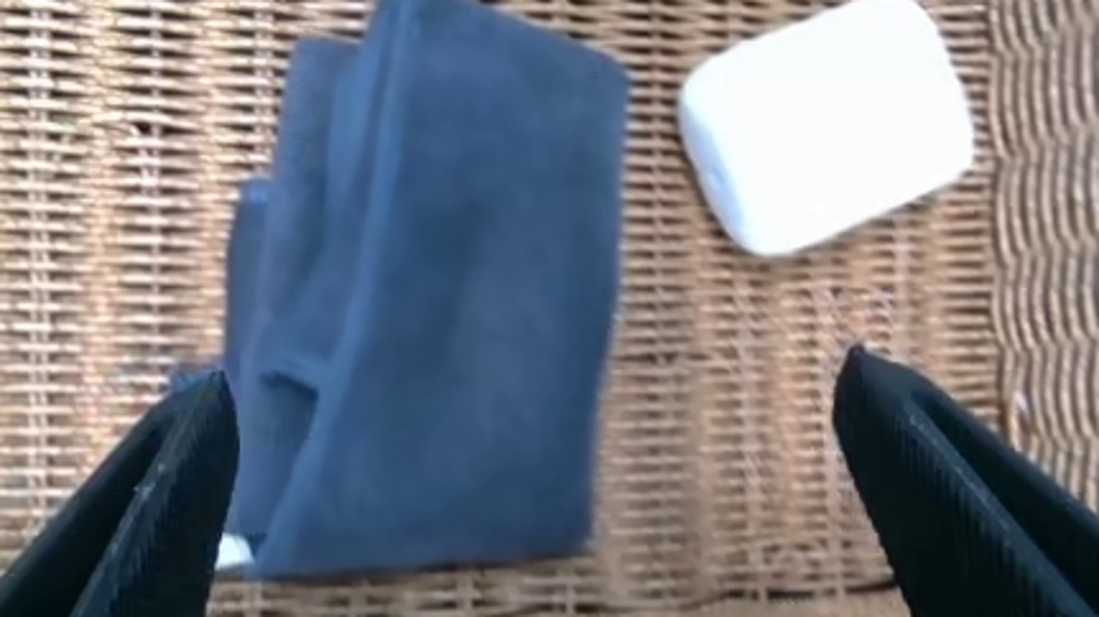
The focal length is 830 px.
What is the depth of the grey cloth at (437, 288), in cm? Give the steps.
Physical span: about 8.8 cm
Endpoints: (261, 268), (613, 309)
Apparent span = sqrt((613 - 261)^2 + (309 - 268)^2) = 354 px
Depth = focal length * physical span / apparent span = 830 * 8.8 / 354 = 20.6 cm
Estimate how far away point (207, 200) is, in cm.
21.9
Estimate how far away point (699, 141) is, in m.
0.237
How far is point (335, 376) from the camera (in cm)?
18.8
